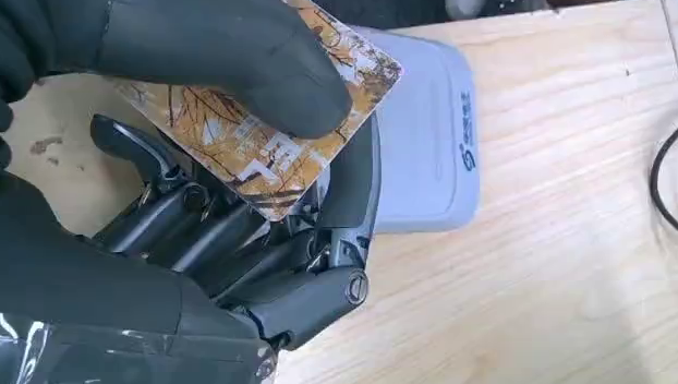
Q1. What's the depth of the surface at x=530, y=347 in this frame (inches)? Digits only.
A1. 10.2

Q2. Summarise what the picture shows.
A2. A black robotic hand holds an orange-brown patterned card with white lettering near a flat pale grey device with rounded corners on a wooden surface.

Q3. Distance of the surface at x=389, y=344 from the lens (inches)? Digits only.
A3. 8.6

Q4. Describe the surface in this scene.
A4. It is a light wooden tabletop with visible grain.

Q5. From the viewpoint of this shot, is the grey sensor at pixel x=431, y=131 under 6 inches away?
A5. no

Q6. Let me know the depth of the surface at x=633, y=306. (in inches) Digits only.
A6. 12.0

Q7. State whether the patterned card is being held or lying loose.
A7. The card is being held by the black robotic hand.

